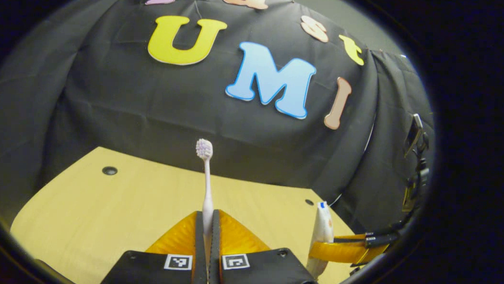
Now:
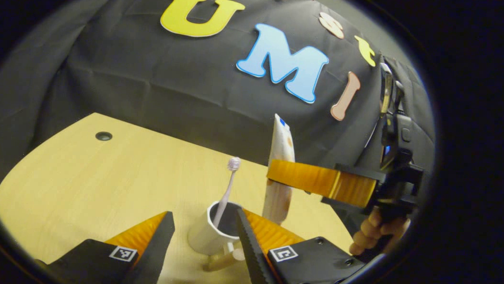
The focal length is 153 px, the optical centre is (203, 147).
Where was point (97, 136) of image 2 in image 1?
[103, 170]
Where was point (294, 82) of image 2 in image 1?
[283, 100]
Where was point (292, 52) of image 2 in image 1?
[278, 68]
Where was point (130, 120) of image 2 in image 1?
[132, 152]
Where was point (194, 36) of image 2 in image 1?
[182, 64]
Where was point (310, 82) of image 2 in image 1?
[299, 97]
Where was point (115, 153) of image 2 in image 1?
[122, 186]
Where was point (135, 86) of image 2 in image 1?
[133, 120]
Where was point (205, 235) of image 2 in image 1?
hidden
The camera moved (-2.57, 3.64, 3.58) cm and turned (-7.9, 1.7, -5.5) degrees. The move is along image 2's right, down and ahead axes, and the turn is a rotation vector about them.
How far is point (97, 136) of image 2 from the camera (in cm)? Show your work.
Same point in image 1: (103, 170)
Lens distortion: too large to triangulate
Depth by eye ≈ 43.0 cm
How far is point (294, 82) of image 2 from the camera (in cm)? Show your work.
Same point in image 1: (283, 100)
Lens distortion: too large to triangulate
Depth by eye ≈ 50.5 cm
